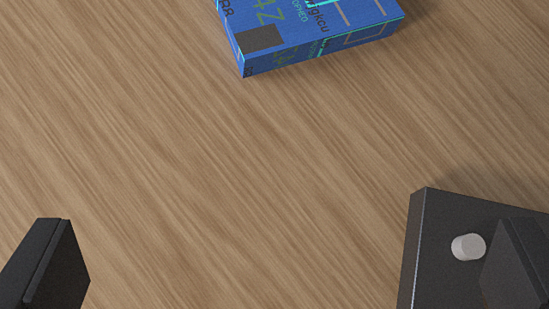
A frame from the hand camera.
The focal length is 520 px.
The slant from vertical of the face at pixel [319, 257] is 90 degrees.
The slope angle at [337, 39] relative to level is 90 degrees.
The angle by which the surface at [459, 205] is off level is 0 degrees.
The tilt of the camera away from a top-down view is 17 degrees.
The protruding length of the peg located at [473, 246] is 1.0 cm.
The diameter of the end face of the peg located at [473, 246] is 1.1 cm.
